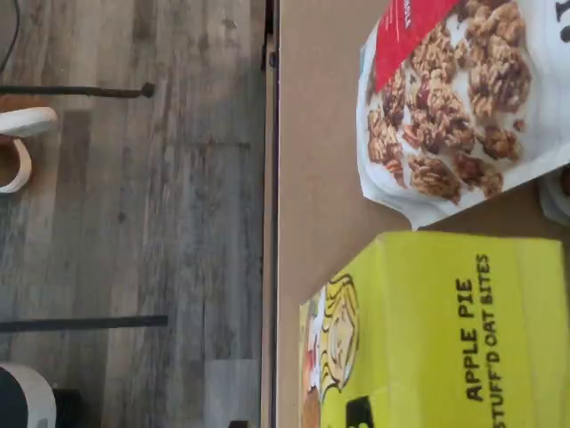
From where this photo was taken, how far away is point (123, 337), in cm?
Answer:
97.7 cm
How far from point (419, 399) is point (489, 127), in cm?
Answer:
11.4 cm
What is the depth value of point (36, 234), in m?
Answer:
1.021 m
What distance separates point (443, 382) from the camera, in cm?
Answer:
12.5 cm
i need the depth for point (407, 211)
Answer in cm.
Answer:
29.1 cm
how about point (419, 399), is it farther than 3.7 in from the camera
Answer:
yep
